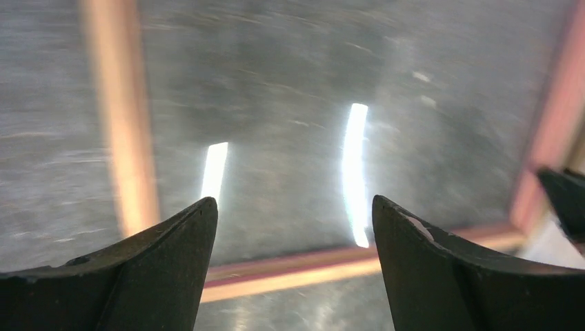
How much depth separates the surface at (481, 266) from the surface at (318, 82)?
[A] 0.315 meters [B] 0.091 meters [C] 0.049 meters [D] 0.169 meters
[D]

How much depth separates the surface at (19, 58) from the surface at (157, 193)?
[A] 0.031 meters [B] 0.053 meters
[B]

Can you tell if the surface at (231, 77) is more than 0.5 meters away from the camera?
[A] No [B] Yes
[A]

Say the depth of the surface at (90, 205).
[A] 0.137 meters [B] 0.216 meters
[B]

Please give distance of the surface at (318, 82) from the surface at (231, 77).
[A] 0.045 meters [B] 0.099 meters [C] 0.146 meters [D] 0.067 meters
[D]

Estimate the camera's range to the surface at (165, 143).
[A] 0.107 meters [B] 0.217 meters
[B]

What's the as-the-crow-flies distance from the surface at (157, 193) to the surface at (19, 58)?
[A] 0.233 meters [B] 0.115 meters [C] 0.163 meters [D] 0.080 meters
[B]

